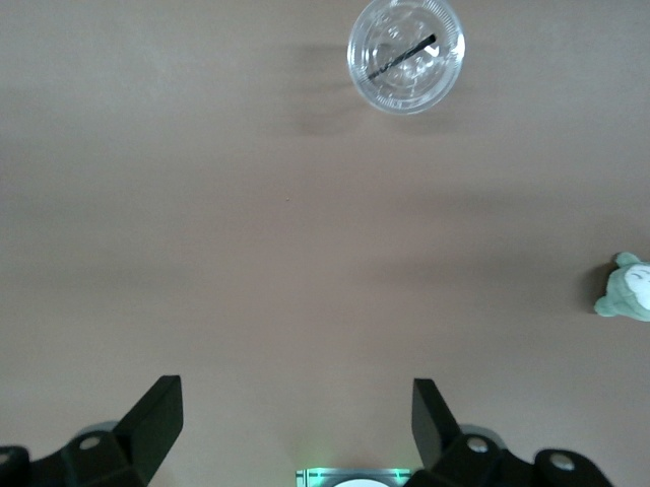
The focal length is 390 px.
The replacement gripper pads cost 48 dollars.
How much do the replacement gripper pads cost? 48 dollars
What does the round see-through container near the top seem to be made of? Clear plastic or glass
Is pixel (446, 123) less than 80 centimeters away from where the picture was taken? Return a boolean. true
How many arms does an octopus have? Eight
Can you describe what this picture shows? Two black gripper fingers reach in from the bottom over a plain beige surface, with a clear cup holding a thin dark object at the top and a small pale green plush toy at the right edge.
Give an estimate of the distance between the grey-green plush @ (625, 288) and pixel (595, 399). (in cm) 21.7 centimeters
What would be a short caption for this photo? Gripper above a mostly bare surface
